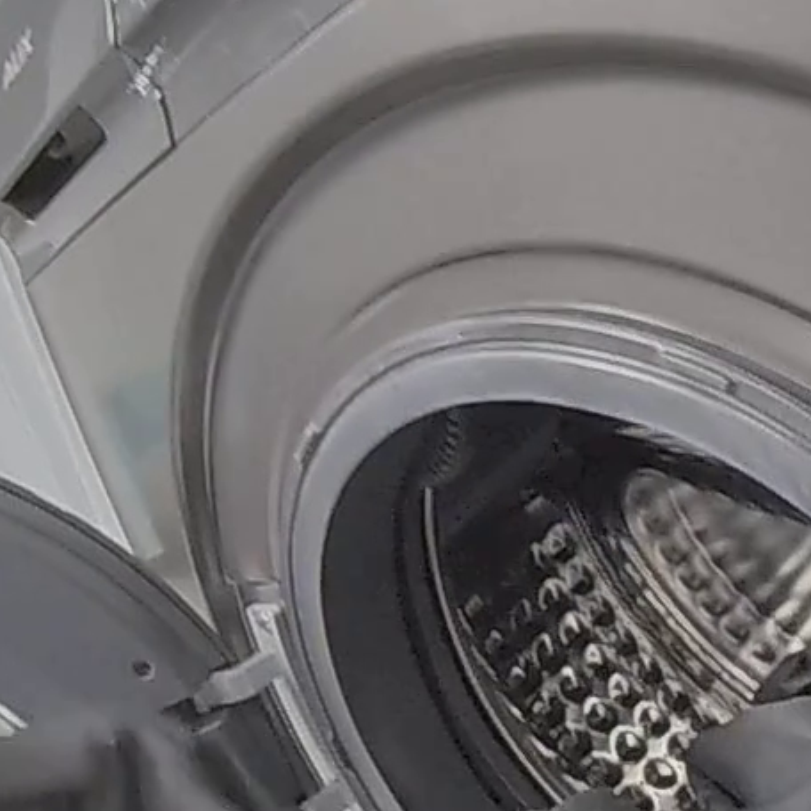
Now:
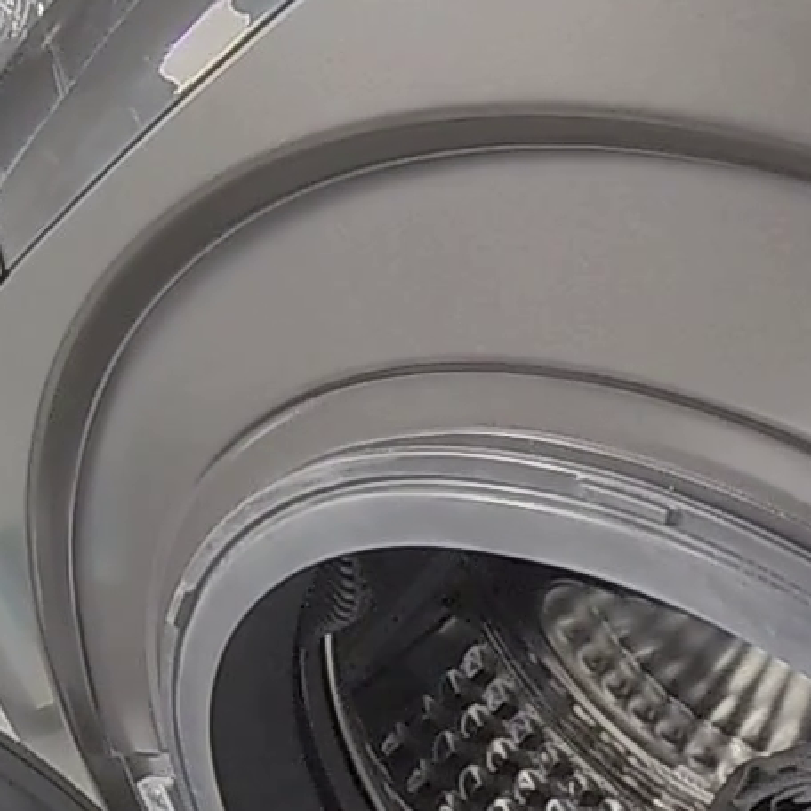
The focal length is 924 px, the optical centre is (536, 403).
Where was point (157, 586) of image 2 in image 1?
[286, 428]
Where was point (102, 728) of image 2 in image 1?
[221, 557]
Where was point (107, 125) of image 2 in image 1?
[275, 24]
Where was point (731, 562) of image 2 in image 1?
[779, 429]
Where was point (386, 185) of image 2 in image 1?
[517, 94]
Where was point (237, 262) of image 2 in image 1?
[384, 149]
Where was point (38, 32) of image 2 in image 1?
out of view
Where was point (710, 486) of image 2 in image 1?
[767, 367]
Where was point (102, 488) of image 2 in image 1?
[244, 340]
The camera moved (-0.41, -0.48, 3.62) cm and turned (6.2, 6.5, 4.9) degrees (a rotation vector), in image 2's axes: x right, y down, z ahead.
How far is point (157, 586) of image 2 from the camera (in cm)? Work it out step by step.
In image 1: (286, 428)
Lens distortion: too large to triangulate
Estimated depth ≈ 28.9 cm
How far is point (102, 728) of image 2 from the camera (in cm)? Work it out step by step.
In image 1: (221, 557)
Lens distortion: too large to triangulate
Estimated depth ≈ 34.8 cm
